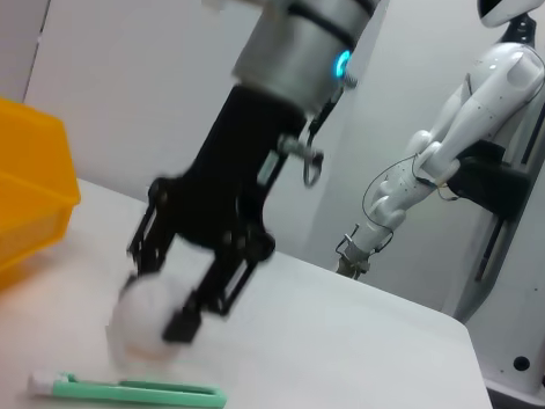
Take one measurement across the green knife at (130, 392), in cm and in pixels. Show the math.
Physical span ≈ 12.6 cm
Edge pixels: (28, 382), (226, 402)
Apparent span = √((226 − 28)² + (402 − 382)²) = 199 px
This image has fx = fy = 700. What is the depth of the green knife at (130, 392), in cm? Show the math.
Distance = focal length × physical span / apparent span = 700 × 12.6 / 199 = 44.3 cm
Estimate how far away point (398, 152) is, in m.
2.681
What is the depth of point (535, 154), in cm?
200.3
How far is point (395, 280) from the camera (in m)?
2.669
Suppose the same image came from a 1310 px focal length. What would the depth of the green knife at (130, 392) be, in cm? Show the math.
Distance = focal length × physical span / apparent span = 1310 × 12.6 / 199 = 82.9 cm
